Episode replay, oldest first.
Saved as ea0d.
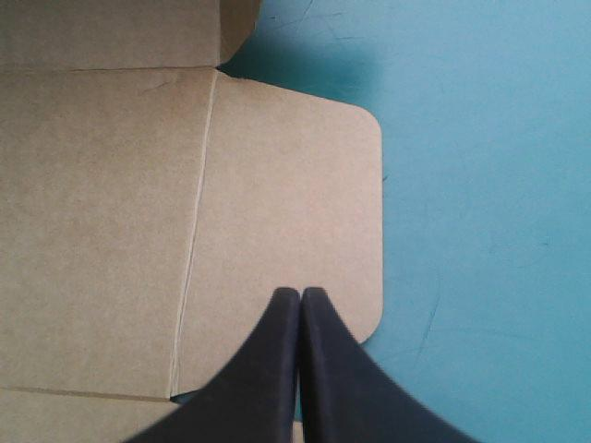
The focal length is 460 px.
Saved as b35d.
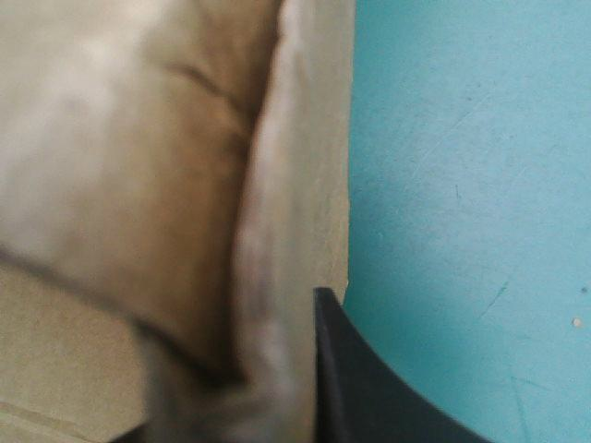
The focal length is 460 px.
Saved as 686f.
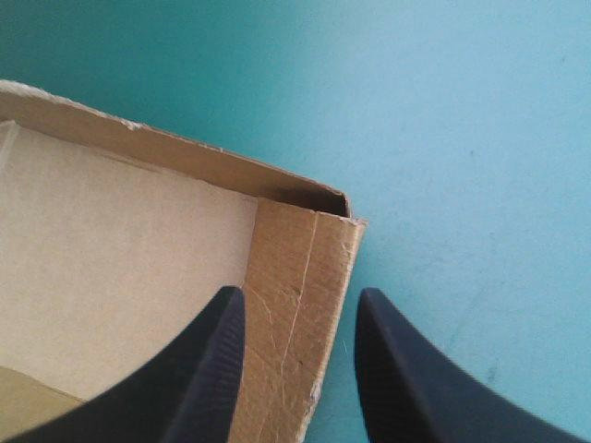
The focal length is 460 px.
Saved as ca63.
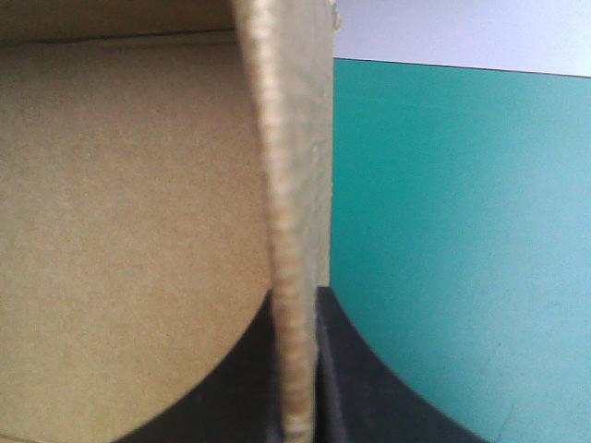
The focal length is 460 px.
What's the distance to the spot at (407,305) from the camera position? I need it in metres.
0.359
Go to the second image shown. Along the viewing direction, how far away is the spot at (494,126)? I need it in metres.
0.254
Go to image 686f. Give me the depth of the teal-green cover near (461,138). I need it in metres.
0.318
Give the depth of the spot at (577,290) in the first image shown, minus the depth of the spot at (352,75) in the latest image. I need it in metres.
-0.297
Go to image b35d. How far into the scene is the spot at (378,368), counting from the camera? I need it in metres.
0.081
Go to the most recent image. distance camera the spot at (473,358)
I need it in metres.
0.323
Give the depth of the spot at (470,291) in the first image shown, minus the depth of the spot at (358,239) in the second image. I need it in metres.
-0.037
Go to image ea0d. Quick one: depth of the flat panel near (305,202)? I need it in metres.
0.250
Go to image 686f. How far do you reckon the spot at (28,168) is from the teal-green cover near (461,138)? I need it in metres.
0.325
